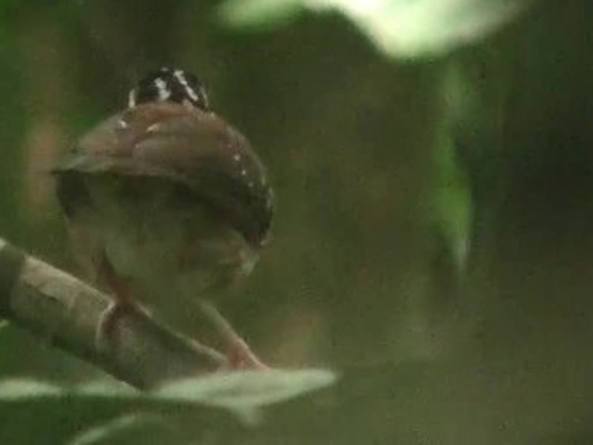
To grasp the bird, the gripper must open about 5.8 centimetres.
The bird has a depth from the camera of 67.0 centimetres.
